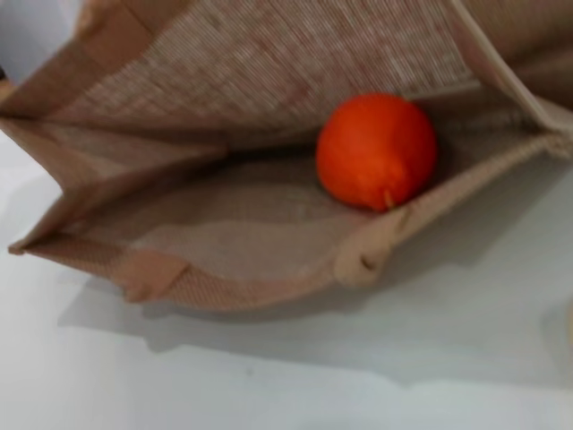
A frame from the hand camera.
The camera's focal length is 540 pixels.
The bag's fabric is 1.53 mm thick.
Is the spot at pixel (290, 358) nearer the camera than the spot at pixel (28, 368) is? (Y/N)
Y.
Please report the distance between the lens and the spot at pixel (285, 35).
327 mm.
What's the as-the-crow-flies distance from the spot at pixel (290, 358) to the handbag @ (268, 54)?
186 mm.
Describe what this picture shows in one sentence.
A round orange-red fruit with a small pointed end sits inside an open tan woven bag lying on a white surface.
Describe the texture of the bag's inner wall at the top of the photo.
It has a coarse woven texture with fine crisscrossing threads.
From the camera's point of view, is the spot at pixel (39, 54) or the handbag @ (268, 54) farther away?
The spot at pixel (39, 54).
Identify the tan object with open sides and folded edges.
It is an open bag that looks like a burlap tote.
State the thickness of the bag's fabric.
The bag's fabric is 1.53 mm thick.
